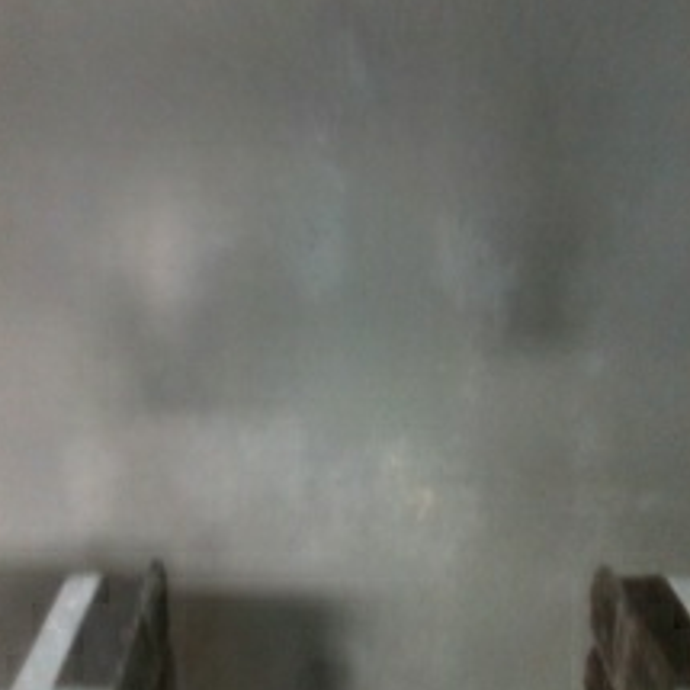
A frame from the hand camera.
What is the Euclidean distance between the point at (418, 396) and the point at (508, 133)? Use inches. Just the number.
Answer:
1.4
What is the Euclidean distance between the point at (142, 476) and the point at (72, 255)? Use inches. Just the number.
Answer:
1.1
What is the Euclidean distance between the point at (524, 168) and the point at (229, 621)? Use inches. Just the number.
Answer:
3.3
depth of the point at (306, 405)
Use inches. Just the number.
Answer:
4.2
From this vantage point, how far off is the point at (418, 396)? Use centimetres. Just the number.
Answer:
10.7
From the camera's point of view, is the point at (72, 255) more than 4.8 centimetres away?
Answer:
yes
